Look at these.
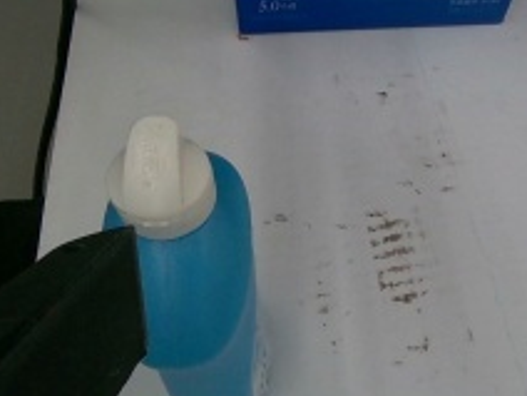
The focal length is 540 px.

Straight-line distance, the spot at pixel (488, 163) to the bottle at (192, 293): 29.9 cm.
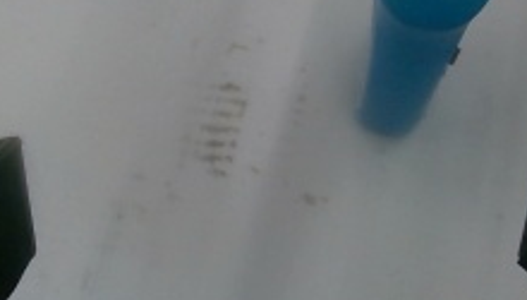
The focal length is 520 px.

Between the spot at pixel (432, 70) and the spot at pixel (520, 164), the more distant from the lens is the spot at pixel (520, 164).
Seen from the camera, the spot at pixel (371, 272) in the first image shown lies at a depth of 35.7 cm.
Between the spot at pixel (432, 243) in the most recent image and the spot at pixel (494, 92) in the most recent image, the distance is 11.6 cm.
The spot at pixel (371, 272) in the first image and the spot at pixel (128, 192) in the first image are 22.4 cm apart.
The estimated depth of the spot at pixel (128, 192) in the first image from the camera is 17.1 cm.
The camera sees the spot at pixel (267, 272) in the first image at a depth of 36.3 cm.
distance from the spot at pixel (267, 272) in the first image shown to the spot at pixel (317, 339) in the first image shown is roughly 5.7 cm
